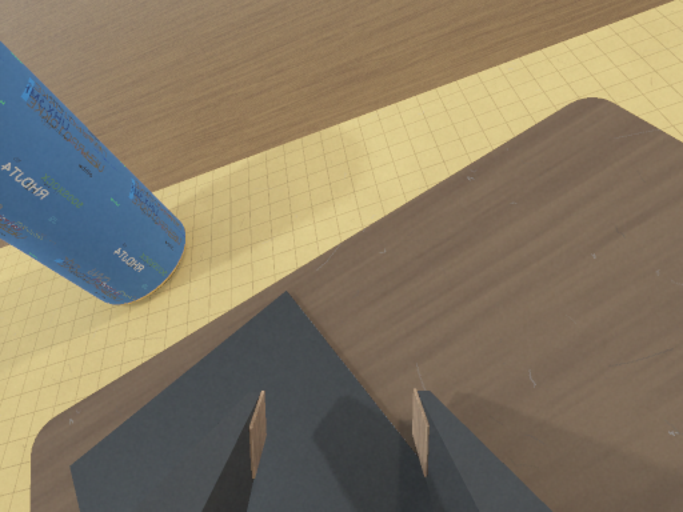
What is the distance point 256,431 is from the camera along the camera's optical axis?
0.119 meters

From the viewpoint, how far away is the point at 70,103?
215.3 cm

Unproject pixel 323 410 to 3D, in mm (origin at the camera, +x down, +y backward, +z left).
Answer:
(52, -150, 6)

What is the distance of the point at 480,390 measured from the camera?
141 millimetres

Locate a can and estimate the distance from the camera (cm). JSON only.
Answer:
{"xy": [78, 198], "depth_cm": 16.2}

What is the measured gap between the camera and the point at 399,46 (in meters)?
1.568

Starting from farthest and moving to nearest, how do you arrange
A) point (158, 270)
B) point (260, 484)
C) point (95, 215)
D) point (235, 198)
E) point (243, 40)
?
point (243, 40), point (235, 198), point (158, 270), point (95, 215), point (260, 484)

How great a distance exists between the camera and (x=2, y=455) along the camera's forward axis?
0.186 meters

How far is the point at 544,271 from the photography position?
156 millimetres

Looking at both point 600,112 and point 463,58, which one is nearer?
point 600,112

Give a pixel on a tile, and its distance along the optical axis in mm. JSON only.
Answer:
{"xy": [306, 423], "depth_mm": 150}

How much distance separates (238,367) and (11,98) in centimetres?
11.6

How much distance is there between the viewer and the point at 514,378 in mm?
140

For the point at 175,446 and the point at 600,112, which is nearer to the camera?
the point at 175,446

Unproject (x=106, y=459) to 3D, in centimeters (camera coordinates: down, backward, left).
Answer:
(7.6, -16.6, 8.8)

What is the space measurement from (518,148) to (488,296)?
0.072 metres

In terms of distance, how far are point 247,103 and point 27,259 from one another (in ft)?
5.050

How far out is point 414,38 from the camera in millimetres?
1567

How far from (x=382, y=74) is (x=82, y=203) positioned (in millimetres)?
1496
